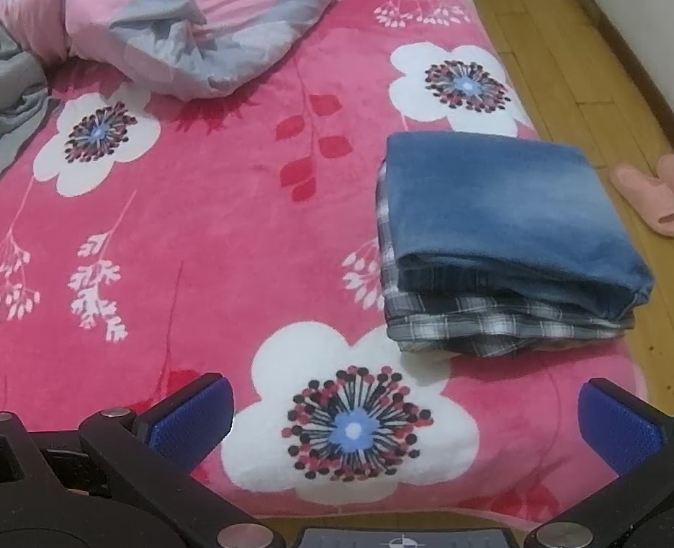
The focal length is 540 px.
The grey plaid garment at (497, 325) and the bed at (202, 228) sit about 387 millimetres from each other.
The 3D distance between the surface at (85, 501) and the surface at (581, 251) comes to 470 millimetres.
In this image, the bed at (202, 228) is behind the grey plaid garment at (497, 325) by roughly 207 millimetres.
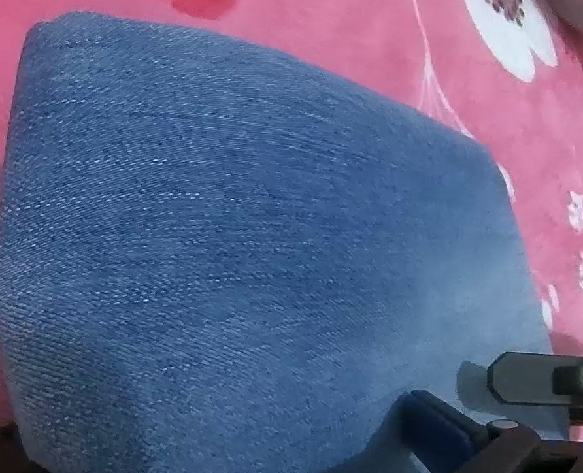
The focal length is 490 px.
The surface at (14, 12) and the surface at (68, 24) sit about 88 millimetres from each other.
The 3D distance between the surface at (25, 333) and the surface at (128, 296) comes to 20 millimetres.
